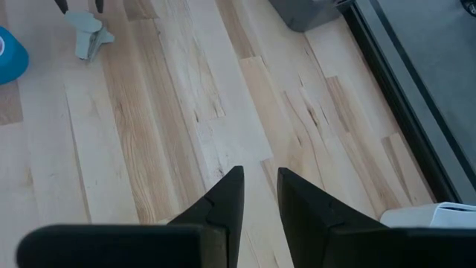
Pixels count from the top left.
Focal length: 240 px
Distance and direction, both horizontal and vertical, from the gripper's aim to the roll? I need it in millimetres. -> left by 252 mm / up by 45 mm
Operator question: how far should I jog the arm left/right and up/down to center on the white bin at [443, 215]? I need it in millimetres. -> right by 240 mm / down by 140 mm
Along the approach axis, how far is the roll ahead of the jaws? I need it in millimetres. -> 176 mm
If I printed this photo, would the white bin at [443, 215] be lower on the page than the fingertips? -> yes
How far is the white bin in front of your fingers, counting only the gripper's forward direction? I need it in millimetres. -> 145 mm
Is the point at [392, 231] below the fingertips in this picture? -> yes
